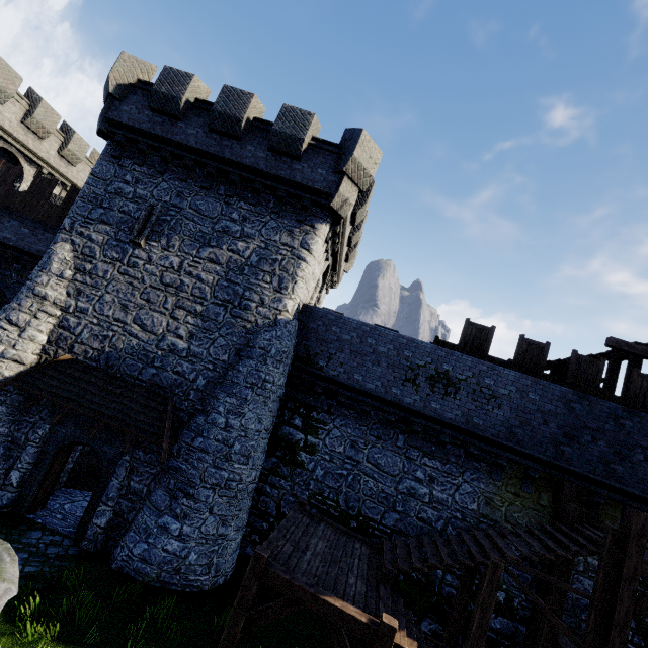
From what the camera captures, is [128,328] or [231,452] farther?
[128,328]

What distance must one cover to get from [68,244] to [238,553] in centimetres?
1351

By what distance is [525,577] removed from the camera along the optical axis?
10.7m

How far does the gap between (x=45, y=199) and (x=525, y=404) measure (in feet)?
74.8

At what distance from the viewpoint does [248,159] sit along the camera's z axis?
1261 centimetres

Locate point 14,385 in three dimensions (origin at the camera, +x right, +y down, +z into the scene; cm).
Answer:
(-1020, 202, 1068)

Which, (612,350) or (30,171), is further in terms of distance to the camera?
(30,171)

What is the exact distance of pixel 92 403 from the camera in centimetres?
1078

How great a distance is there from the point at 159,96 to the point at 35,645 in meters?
16.8

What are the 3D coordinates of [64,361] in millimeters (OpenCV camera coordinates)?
(-9224, 1349, 11508)

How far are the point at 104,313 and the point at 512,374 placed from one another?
49.7 ft

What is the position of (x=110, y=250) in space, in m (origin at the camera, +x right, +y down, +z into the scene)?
(-8.23, -2.84, 12.52)

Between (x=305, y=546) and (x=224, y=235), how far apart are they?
1072 cm

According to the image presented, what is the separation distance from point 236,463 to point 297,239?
8.25 metres

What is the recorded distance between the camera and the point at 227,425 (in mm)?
10773

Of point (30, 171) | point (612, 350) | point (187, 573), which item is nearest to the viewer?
point (187, 573)

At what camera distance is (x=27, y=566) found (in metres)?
8.95

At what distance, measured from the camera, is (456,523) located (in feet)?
37.2

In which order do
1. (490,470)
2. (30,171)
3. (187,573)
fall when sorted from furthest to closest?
1. (30,171)
2. (490,470)
3. (187,573)

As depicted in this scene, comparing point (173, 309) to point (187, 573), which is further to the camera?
point (173, 309)

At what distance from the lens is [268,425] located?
37.8 feet

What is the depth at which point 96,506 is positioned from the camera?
36.0 ft

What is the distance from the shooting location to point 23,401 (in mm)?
11555
